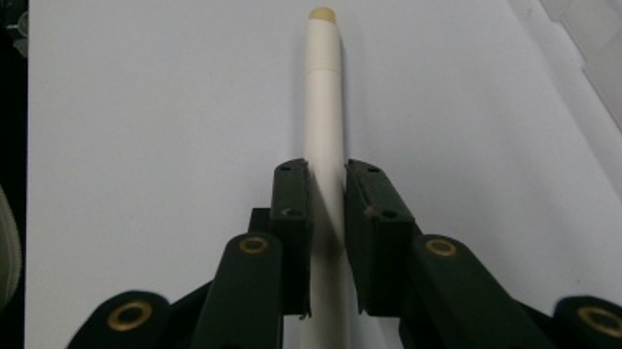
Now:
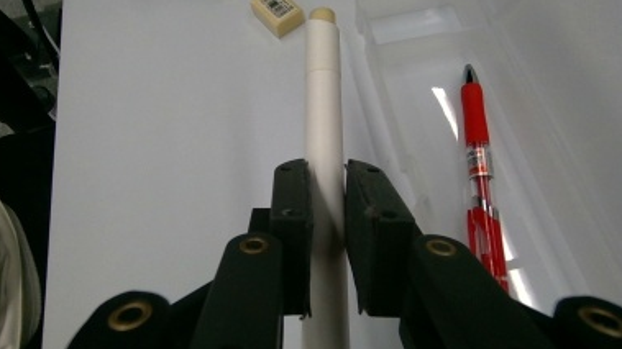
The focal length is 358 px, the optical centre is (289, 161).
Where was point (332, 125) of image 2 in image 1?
moved
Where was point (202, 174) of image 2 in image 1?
[256, 36]
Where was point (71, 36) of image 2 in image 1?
out of view
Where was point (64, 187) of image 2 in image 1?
[44, 64]
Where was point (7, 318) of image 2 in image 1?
out of view
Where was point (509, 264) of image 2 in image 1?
out of view
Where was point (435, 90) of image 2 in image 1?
out of view
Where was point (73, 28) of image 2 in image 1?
out of view
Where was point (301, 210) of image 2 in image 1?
on the gripper
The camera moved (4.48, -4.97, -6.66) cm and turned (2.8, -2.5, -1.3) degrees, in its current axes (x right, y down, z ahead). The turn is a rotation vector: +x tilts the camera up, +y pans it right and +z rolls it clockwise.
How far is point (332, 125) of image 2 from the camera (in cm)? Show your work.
In image 1: it moved, so can't triangulate
Depth by eye ≈ 9.4 cm
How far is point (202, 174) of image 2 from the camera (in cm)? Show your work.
In image 1: (256, 36)
Lens distortion: small
Corrected for the turn = (256, 36) rotated by (-2.8, 2.5, 1.3) degrees = (275, 55)
Parallax in y = 55 − 174 = -119 px
Pixels from centre = 55 − 161 = -106 px
Depth = (focal length × move down − pixels from centre × move ahead) / parallax = (358 × (-4.97) − (-106) × (-6.66)) / (-119) = (-1779.26 − 705.96) / (-119) = -2485.22 / (-119) = 20.9 cm
